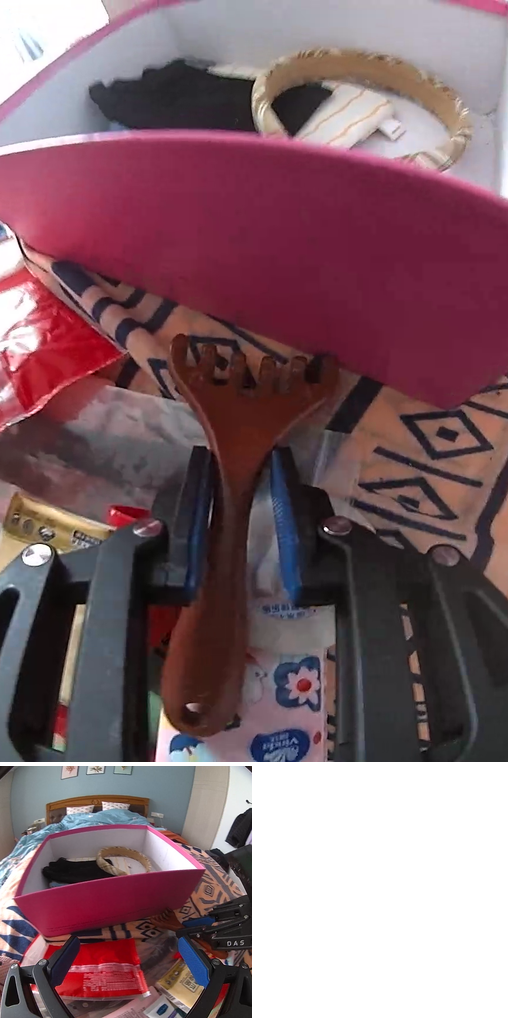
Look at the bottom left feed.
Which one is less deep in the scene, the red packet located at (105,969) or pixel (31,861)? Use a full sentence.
Of pixel (31,861) and the red packet located at (105,969), the one nearer the lens is the red packet located at (105,969).

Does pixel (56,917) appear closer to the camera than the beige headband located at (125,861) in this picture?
yep

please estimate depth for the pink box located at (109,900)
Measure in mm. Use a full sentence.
The estimated depth of the pink box located at (109,900) from the camera is 149 millimeters.

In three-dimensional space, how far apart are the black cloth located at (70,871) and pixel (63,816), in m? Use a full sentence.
Pixel (63,816) lies at a distance from the black cloth located at (70,871) of about 1.982 meters.

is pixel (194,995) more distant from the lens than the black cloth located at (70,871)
nope

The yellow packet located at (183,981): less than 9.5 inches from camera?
yep

